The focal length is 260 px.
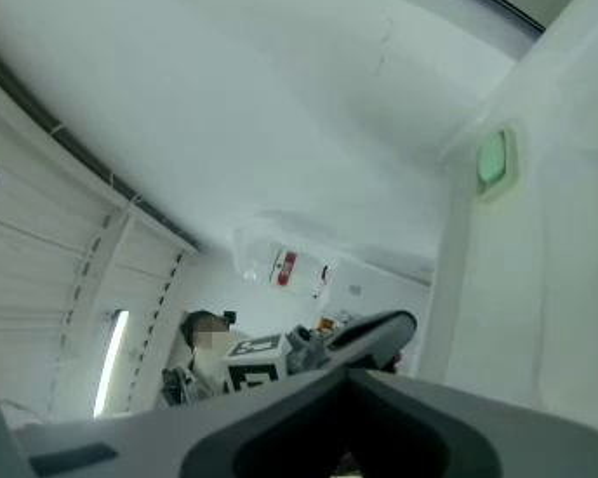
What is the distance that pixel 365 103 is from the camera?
1.517 feet

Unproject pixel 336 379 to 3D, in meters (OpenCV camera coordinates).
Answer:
(0.013, 0.055, 0.094)

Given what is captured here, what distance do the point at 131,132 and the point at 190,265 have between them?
2.638m

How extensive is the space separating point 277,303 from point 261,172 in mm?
2267

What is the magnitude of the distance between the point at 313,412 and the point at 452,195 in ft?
1.579

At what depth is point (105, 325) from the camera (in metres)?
2.379

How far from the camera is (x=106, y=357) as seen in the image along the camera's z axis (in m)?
2.403

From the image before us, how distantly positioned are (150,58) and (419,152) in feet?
2.233

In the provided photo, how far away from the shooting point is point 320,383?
9.1 cm

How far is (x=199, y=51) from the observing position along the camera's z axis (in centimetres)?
47.7

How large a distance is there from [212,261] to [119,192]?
1.581m

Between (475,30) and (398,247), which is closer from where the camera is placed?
(475,30)

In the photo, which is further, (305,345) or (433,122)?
(433,122)

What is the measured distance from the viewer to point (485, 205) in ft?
1.181

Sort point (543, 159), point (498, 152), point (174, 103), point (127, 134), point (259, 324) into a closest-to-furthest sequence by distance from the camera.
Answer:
point (543, 159), point (498, 152), point (174, 103), point (127, 134), point (259, 324)

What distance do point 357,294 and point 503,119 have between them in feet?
4.452

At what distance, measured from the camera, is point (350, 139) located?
0.586 metres

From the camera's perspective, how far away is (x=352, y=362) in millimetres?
228

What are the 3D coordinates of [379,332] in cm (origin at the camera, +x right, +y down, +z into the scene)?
(7.7, 9.2, 23.7)

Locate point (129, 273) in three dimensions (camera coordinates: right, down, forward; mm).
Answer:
(-1760, 351, 2537)

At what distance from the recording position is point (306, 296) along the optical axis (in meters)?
1.555

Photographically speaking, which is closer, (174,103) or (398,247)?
(174,103)

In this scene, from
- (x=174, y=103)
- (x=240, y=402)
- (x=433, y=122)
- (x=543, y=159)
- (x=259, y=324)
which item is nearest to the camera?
(x=240, y=402)
